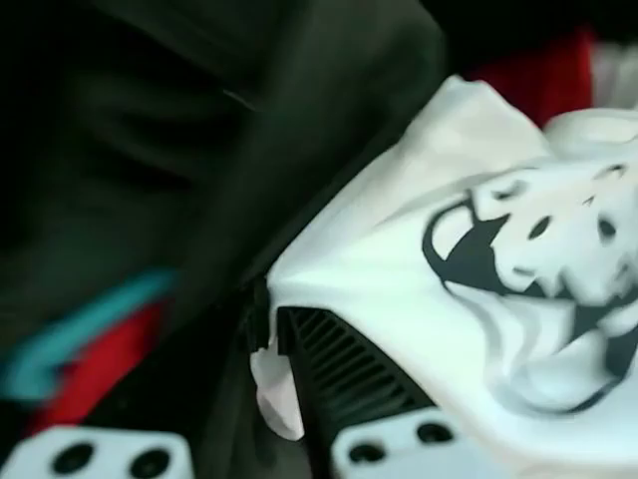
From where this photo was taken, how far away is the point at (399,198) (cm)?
15.8
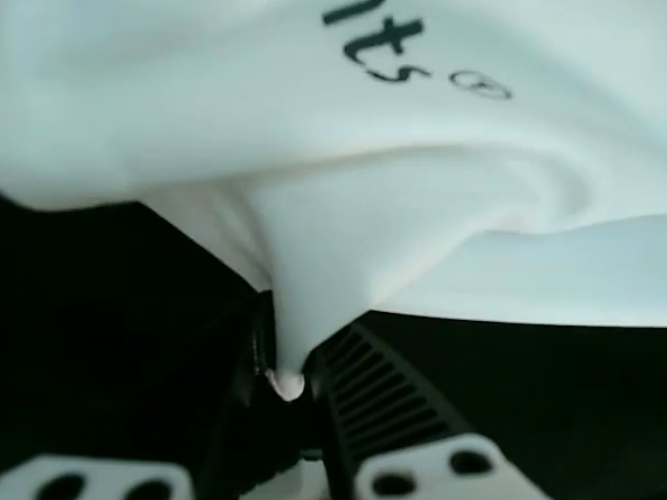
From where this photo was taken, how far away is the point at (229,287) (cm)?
15.9
